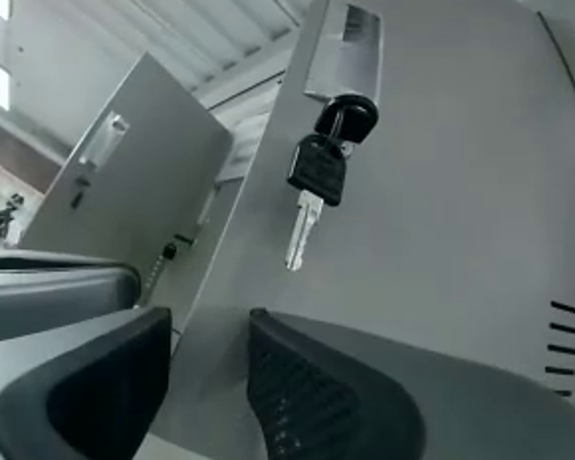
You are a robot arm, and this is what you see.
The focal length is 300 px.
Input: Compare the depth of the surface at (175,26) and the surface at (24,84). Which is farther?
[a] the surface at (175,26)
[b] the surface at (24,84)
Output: [b] the surface at (24,84)
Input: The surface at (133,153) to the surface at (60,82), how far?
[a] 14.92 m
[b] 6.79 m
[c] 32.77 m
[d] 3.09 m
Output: [d] 3.09 m
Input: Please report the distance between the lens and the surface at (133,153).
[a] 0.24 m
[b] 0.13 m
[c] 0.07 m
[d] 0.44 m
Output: [d] 0.44 m
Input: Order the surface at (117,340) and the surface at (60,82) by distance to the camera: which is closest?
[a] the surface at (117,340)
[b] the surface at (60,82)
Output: [a] the surface at (117,340)
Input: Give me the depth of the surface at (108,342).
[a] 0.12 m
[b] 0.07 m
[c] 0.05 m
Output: [b] 0.07 m
